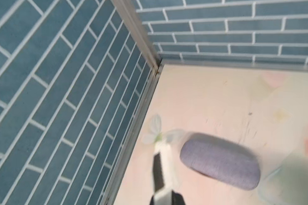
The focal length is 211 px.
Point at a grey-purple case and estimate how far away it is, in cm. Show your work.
Pixel: (220, 162)
Edge pixels: (214, 179), (229, 141)
Size in pixels = sqrt((229 - 214)**2 + (179 - 141)**2) = 41 px
Physical size ~ 9.1 cm
Distance from the camera = focal length * physical size / size in pixels = 211 * 9.1 / 41 = 46.8 cm
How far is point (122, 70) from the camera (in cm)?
58.6
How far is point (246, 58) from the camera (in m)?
0.590
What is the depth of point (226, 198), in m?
0.422
